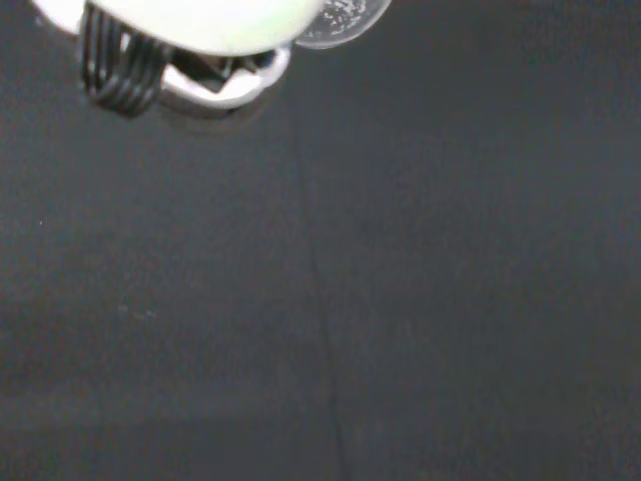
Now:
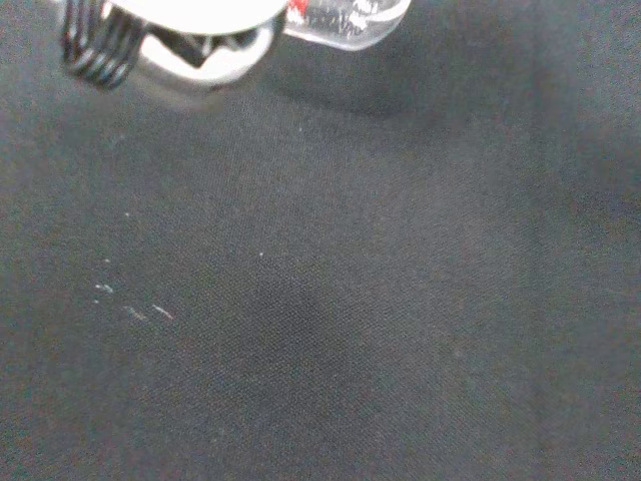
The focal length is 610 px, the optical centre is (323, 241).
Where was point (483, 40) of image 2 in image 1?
[281, 180]
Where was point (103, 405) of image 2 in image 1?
[135, 355]
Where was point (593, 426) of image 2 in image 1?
[351, 333]
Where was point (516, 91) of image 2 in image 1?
[299, 201]
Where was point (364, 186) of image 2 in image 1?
[236, 250]
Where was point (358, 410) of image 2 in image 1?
[249, 341]
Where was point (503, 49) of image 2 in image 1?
[291, 183]
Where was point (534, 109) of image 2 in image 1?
[309, 207]
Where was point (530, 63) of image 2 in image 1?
[304, 188]
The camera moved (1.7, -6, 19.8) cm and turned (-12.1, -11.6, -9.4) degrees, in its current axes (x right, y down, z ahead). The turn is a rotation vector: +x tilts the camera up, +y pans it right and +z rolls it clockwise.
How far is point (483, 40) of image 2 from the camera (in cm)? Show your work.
In image 1: (281, 180)
Lens distortion: small
Without the rotation = (281, 180) rotated by (12.1, 11.6, 9.4) degrees = (428, 48)
Shift in x = 428 − 483 = -55 px
Pixels from centre = 428 − 323 = 105 px
Depth = (focal length × move right − pixels from centre × move ahead) ÷ shift = (610 × 1.7 − 105 × 19.8) ÷ (-55) = (1037 − 2079) ÷ (-55) = -1042 ÷ (-55) = 18.9 cm
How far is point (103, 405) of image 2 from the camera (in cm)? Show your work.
In image 1: (135, 355)
Lens distortion: small
Without the rotation = (135, 355) rotated by (12.1, 11.6, 9.4) degrees = (261, 202)
Shift in y = 202 − 405 = -203 px
Pixels from centre = 202 − 241 = -39 px
Depth = (focal length × move down − pixels from centre × move ahead) ÷ shift = (610 × (-6) − (-39) × 19.8) ÷ (-203) = (-3660 − (-772.2)) ÷ (-203) = -2887.8 ÷ (-203) = 14.2 cm
